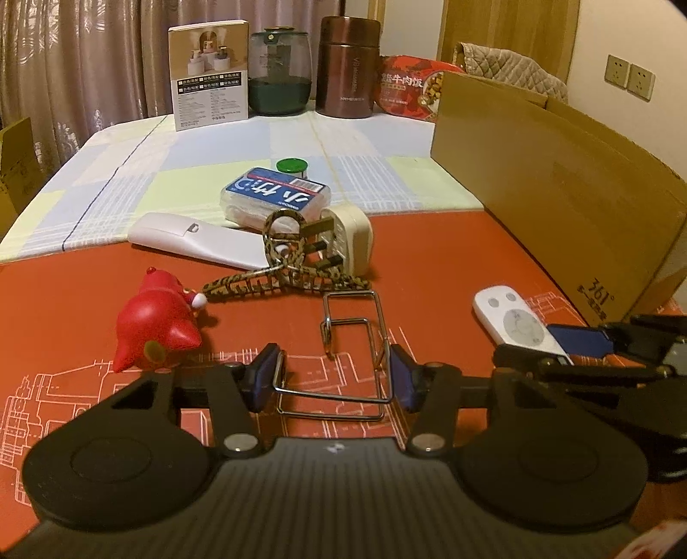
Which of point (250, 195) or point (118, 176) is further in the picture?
point (118, 176)

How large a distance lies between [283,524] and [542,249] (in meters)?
0.292

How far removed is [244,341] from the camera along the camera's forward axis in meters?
0.182

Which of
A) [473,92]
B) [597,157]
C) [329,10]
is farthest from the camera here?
[329,10]

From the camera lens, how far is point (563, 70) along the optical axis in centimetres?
64.9

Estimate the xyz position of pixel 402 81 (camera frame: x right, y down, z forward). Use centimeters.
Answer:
(13.2, -37.3, 53.7)

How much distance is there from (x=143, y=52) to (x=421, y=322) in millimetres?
1456

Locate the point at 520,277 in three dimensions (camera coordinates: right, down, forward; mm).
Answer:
(158, 4, 242)

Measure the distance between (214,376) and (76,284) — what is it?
207mm

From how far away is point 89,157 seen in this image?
1.284 ft

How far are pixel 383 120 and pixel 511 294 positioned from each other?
17.76 inches

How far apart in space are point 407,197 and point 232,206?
0.573 feet

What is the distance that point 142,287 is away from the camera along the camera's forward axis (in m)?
0.164

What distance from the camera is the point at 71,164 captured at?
378 millimetres

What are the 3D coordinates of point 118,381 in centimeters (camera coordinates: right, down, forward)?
(-12.7, 6.4, 14.9)

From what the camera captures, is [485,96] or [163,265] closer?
[163,265]

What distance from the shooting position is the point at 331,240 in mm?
210

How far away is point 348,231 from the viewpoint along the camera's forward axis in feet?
0.646

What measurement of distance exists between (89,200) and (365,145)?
0.375m

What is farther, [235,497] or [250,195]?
[250,195]

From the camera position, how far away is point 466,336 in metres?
0.194

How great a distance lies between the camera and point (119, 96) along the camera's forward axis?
1051mm

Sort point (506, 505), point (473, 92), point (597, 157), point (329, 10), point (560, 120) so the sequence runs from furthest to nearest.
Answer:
point (329, 10) → point (473, 92) → point (560, 120) → point (597, 157) → point (506, 505)
